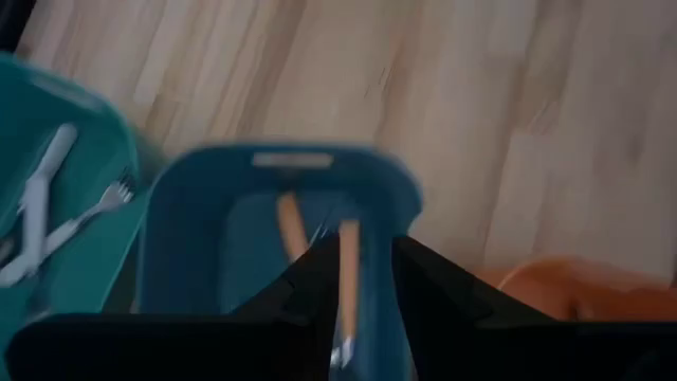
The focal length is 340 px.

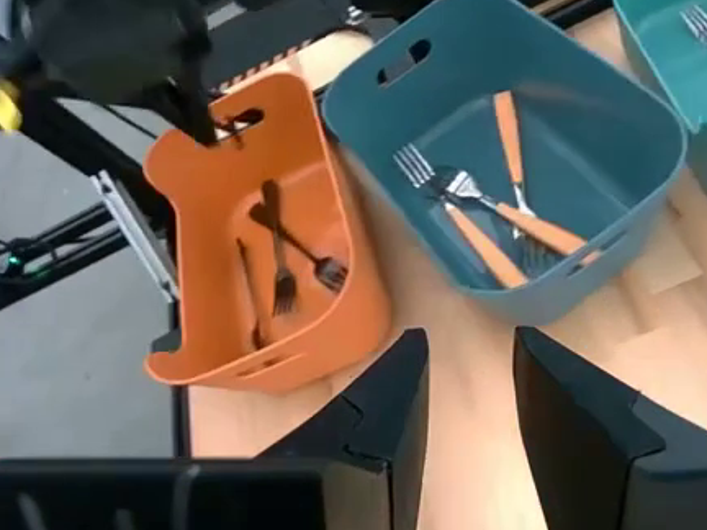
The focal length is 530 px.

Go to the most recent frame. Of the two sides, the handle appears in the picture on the right.
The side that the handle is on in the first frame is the left.
